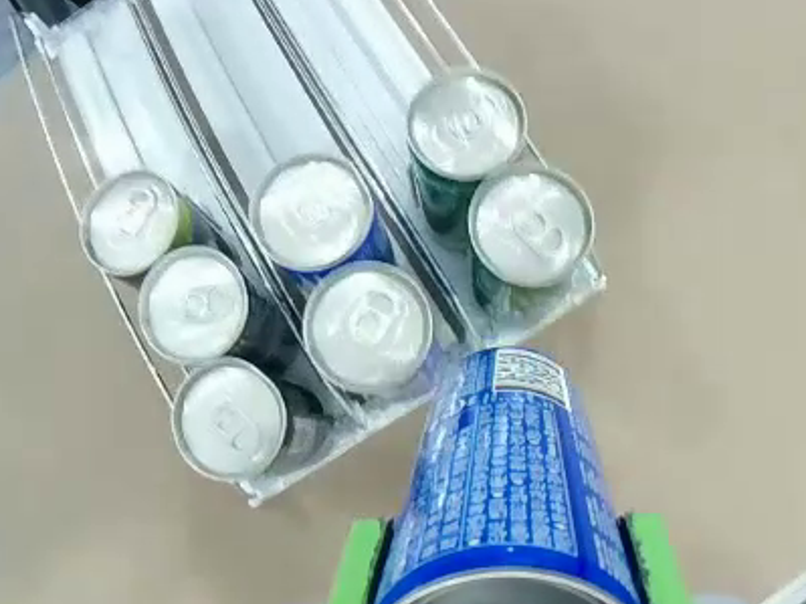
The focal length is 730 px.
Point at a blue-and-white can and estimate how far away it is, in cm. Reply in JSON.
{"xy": [506, 532], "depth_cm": 12.3}
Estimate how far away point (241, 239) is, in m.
0.424
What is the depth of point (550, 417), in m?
0.178
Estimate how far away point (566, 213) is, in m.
0.298
